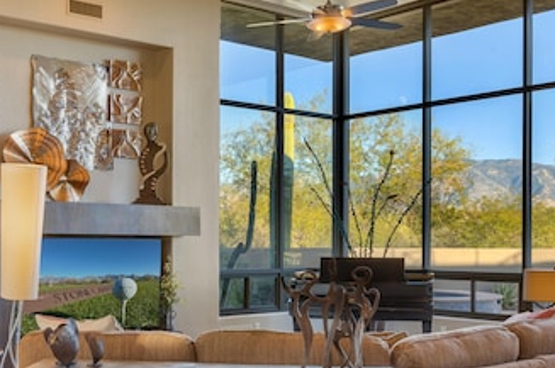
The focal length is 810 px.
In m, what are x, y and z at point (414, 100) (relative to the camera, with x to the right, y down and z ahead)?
(1.59, -0.96, 9.81)

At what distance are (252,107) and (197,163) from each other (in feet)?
4.10

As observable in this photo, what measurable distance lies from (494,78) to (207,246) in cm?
358

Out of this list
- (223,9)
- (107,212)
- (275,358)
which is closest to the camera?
(275,358)

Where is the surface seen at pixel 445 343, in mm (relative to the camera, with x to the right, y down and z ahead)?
(731, 700, 3590)

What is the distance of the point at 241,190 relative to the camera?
953 centimetres

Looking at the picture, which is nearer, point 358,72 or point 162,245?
point 162,245

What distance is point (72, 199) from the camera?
25.3ft

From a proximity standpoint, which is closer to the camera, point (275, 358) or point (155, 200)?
point (275, 358)

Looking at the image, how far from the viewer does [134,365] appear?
3.17 meters

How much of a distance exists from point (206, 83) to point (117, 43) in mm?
1056

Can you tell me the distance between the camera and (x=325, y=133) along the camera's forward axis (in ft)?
34.3

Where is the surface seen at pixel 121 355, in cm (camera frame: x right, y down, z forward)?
(-68, 75, 345)

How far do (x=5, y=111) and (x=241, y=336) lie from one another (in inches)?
190

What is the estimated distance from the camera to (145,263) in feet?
27.2

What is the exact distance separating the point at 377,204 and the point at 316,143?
3.55ft

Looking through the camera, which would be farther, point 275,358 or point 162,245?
point 162,245

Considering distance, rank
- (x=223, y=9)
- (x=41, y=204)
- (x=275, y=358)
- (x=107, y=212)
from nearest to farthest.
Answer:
(x=275, y=358), (x=41, y=204), (x=107, y=212), (x=223, y=9)

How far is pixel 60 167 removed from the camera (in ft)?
25.1

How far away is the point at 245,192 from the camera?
31.4ft

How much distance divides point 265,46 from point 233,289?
2.92m

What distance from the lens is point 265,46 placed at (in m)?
9.87

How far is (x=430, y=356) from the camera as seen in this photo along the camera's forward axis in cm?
345
